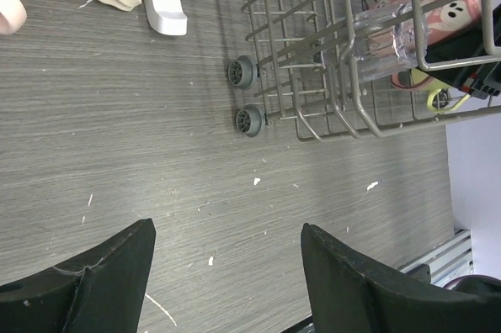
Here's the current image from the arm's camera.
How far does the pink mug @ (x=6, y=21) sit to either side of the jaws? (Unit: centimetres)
Left by 13.2 centimetres.
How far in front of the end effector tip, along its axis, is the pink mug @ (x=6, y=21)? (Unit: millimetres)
118 millimetres.
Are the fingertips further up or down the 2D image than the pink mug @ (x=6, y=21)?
Down.
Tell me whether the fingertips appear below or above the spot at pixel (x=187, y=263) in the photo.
Above.
